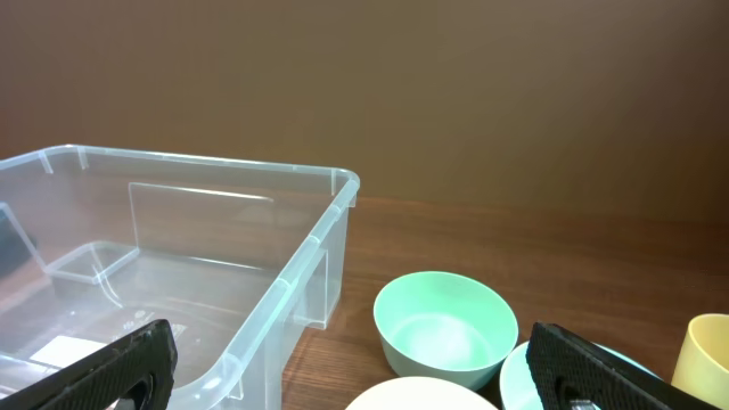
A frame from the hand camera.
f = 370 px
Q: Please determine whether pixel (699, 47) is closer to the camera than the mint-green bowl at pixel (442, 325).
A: no
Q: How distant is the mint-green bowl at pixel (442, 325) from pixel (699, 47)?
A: 50.8 cm
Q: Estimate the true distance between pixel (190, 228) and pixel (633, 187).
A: 64.7 cm
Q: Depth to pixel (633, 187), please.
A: 57.3 cm
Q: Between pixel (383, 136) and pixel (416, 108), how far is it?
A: 6.7 cm
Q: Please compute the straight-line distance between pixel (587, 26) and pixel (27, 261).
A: 74.5 cm
